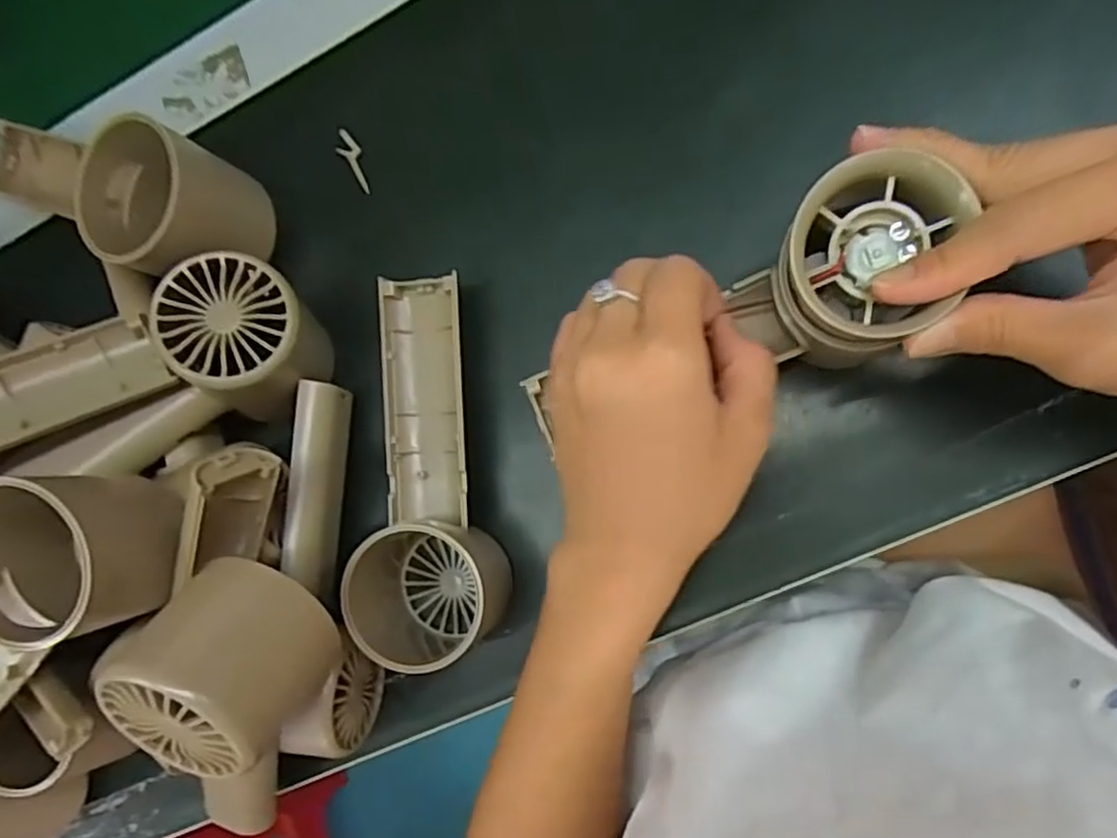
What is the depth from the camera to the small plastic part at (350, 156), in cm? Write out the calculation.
Edges: (341, 127), (370, 194)
True size parallel to the image plane ~ 3.3 cm
Apparent size = sqrt((370 - 341)**2 + (194 - 127)**2) = 73 px
Focal length ~ 680 px
Distance from the camera = focal length * true size / apparent size = 680 * 3.3 / 73 = 30.7 cm
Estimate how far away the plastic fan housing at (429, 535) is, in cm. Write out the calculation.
Edges: (426, 278), (426, 674)
True size parallel to the image plane ~ 16.7 cm
Apparent size = 674 - 278 = 396 px
Distance from the camera = focal length * true size / apparent size = 680 * 16.7 / 396 = 28.7 cm
